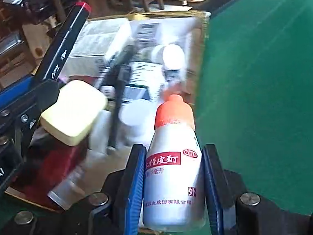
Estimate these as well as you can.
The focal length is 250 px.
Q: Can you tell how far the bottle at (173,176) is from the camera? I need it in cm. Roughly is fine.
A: 10 cm or so.
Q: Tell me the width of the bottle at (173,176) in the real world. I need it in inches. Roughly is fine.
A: Maybe 1 in.
